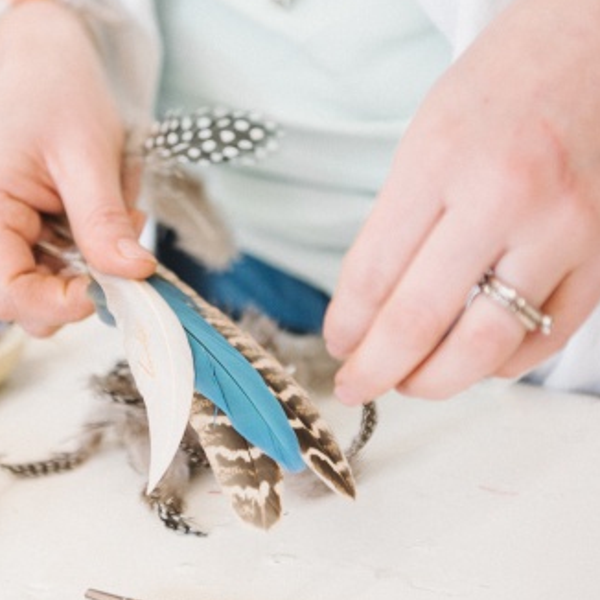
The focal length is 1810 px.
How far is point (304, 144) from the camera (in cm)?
67.6
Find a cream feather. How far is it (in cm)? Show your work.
Pixel: (153, 363)
Endpoints: (133, 280), (162, 475)
Size in the image = sqrt((162 - 133)**2 + (475 - 280)**2) = 197 px
Real size ~ 5.9 cm
Depth = focal length * real size / size in the image = 1810 * 5.9 / 197 = 54.2 cm
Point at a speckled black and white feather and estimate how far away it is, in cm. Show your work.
Pixel: (210, 137)
Endpoints: (142, 144), (278, 133)
Size in the image = sqrt((278 - 142)**2 + (144 - 133)**2) = 136 px
Real size ~ 4.6 cm
Depth = focal length * real size / size in the image = 1810 * 4.6 / 136 = 61.2 cm
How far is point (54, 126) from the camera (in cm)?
62.4
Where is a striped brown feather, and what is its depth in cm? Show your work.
Pixel: (286, 394)
Endpoints: (162, 265), (354, 496)
Size in the image = sqrt((354 - 162)**2 + (496 - 265)**2) = 300 px
Real size ~ 8.6 cm
Depth = focal length * real size / size in the image = 1810 * 8.6 / 300 = 51.9 cm
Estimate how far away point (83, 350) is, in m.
0.672
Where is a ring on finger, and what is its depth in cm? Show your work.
Pixel: (512, 302)
Endpoints: (481, 280), (551, 330)
Size in the image = sqrt((551 - 481)**2 + (330 - 280)**2) = 86 px
Real size ~ 2.3 cm
Depth = focal length * real size / size in the image = 1810 * 2.3 / 86 = 48.4 cm
